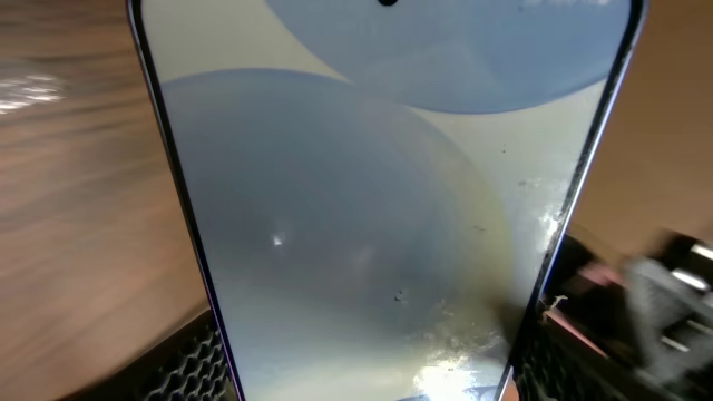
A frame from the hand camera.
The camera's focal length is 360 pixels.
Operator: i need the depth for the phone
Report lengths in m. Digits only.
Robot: 0.065
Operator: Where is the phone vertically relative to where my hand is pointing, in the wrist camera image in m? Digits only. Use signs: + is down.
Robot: -0.056
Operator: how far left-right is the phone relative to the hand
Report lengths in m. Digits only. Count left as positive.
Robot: -0.005
